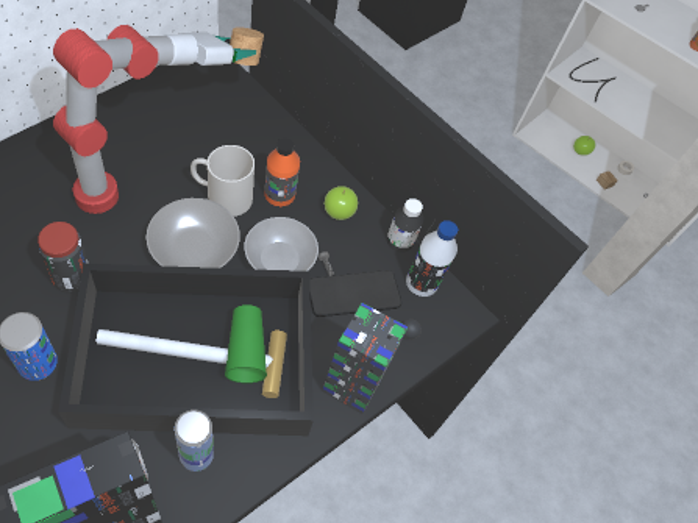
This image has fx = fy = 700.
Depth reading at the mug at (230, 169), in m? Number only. 1.32
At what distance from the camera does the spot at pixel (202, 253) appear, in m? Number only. 1.25
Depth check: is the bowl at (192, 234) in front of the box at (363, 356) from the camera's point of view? No.
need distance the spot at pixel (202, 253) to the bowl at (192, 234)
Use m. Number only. 0.04
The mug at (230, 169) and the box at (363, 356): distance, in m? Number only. 0.51
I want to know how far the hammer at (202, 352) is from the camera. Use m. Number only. 1.13
